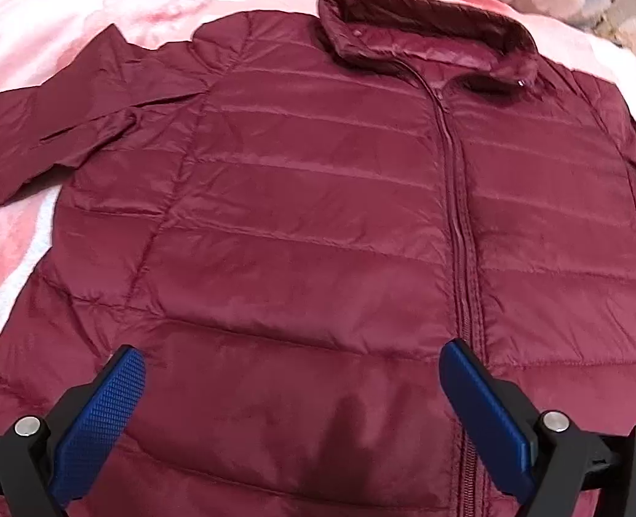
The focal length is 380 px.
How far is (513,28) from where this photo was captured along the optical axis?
0.304 metres

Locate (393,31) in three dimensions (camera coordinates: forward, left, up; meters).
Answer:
(0.352, -0.087, 0.244)

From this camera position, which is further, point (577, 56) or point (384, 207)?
point (577, 56)

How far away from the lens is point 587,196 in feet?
0.780

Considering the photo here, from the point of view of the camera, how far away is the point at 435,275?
19.4 cm

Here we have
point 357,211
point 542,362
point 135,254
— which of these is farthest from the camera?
point 357,211

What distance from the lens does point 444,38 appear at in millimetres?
347

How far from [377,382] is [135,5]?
0.467m

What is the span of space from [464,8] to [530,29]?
0.197 metres

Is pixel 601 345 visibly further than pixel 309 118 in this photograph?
No

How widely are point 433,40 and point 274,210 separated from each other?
28.9 cm

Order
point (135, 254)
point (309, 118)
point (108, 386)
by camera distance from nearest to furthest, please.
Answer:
1. point (108, 386)
2. point (135, 254)
3. point (309, 118)

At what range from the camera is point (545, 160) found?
25.7 centimetres

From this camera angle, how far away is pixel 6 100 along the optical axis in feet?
0.913

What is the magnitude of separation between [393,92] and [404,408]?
0.812 ft

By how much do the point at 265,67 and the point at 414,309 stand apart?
9.55 inches

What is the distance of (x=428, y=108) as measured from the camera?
284 millimetres

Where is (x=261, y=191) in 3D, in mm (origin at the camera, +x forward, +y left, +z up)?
(220, 33, 40)

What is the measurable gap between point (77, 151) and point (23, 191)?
2.76 inches

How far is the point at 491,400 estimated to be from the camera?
0.270 feet

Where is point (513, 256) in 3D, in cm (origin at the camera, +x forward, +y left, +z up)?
(20.5, -11.7, -0.1)

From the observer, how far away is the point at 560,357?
16.7 centimetres

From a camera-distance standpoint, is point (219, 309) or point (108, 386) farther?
point (219, 309)
